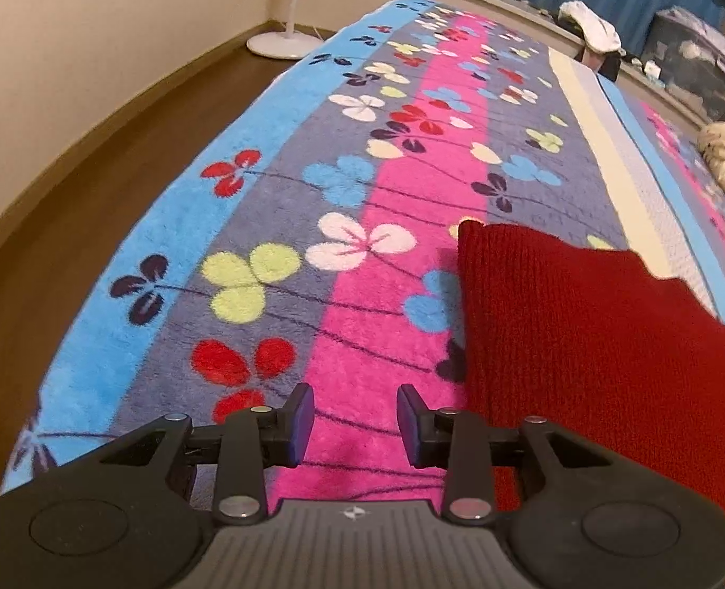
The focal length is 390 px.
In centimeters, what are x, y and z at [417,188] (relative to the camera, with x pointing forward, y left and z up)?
(35.8, -5.2, 9.9)

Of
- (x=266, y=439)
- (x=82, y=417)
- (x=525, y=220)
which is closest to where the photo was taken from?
(x=266, y=439)

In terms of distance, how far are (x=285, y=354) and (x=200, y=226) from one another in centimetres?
12.4

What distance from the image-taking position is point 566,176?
1.548 ft

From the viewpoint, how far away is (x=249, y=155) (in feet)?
1.10

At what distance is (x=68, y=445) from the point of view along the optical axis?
0.529ft

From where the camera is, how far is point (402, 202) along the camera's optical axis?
1.111 ft

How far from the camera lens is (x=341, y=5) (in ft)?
5.24

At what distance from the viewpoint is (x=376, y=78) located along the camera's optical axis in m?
0.51

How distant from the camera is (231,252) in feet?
0.86

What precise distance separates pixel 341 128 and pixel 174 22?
127.0 cm

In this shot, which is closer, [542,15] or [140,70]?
[140,70]

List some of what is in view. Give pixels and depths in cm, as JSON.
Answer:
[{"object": "folded dark red knit garment", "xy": [595, 345], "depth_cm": 24.8}, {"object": "flowered bedspread", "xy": [284, 239], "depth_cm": 28.0}, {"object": "standing fan", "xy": [294, 2], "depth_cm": 149.6}]

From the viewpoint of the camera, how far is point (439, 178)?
379 mm

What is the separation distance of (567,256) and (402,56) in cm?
50.8

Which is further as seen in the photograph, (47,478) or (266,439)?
(266,439)

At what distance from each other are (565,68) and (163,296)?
1270 mm

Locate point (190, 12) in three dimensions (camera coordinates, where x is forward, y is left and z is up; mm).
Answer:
(1126, 663, 1098)
